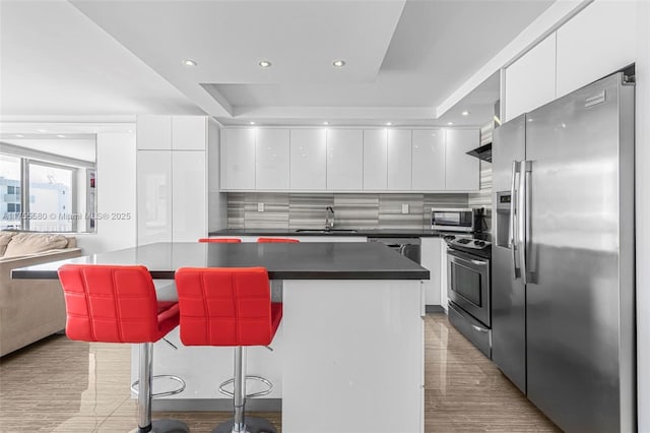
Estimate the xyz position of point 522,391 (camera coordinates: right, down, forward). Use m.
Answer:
(1.22, 1.08, 2.11)

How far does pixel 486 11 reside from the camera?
2.07 meters

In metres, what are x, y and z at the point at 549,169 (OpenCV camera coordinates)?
(1.20, -0.25, 1.82)

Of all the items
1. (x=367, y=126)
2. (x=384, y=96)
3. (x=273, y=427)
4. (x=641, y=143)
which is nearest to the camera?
(x=641, y=143)

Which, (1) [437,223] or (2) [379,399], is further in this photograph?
(1) [437,223]

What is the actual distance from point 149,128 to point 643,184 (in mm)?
4134

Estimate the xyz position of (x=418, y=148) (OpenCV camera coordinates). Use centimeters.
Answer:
(121, -87, 438)

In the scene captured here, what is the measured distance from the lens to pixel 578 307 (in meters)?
1.63

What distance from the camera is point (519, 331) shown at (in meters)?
2.12

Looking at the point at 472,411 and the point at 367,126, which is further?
the point at 367,126

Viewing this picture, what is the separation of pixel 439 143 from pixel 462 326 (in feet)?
7.52

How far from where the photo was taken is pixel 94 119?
4367 mm

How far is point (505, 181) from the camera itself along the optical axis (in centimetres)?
230

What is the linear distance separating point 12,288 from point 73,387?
1.12m

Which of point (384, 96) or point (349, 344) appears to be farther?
point (384, 96)

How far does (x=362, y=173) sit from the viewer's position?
172 inches

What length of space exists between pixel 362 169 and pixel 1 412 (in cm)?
379

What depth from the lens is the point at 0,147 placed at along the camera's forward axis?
4.56 meters

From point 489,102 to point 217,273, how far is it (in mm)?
3264

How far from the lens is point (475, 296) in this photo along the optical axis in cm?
289

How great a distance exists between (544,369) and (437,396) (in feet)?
2.19

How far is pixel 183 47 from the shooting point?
222 cm

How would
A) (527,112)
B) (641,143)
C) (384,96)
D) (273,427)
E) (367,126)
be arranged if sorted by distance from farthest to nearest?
(367,126) → (384,96) → (527,112) → (273,427) → (641,143)
